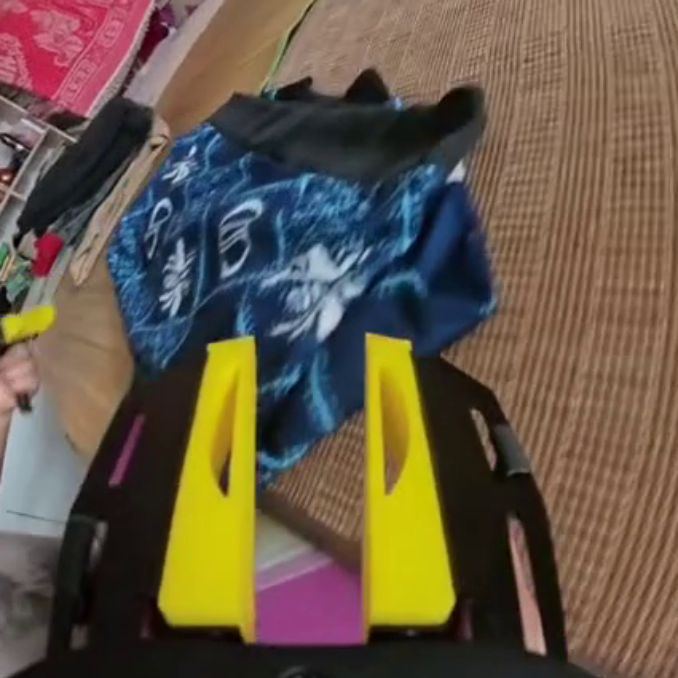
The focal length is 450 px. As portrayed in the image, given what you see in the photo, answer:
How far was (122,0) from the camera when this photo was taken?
138.54 inches

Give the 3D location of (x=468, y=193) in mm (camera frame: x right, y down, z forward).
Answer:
(131, -146, 429)

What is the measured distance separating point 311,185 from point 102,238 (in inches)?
45.44

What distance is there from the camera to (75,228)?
1.54 meters

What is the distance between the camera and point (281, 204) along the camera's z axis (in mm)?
595

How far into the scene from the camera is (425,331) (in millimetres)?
401

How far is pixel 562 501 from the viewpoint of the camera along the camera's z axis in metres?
0.27

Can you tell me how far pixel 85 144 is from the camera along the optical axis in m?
1.49

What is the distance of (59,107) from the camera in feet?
11.76

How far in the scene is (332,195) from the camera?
21.11 inches

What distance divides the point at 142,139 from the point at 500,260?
166.4cm

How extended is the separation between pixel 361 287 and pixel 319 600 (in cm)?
30.5

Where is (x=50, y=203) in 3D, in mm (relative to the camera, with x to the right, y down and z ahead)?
(-1129, -539, 1491)

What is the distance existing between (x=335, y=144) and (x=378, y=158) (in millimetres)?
105

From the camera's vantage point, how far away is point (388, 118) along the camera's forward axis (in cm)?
52.6

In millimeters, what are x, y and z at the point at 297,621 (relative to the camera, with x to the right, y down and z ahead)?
(-37, 269, 376)
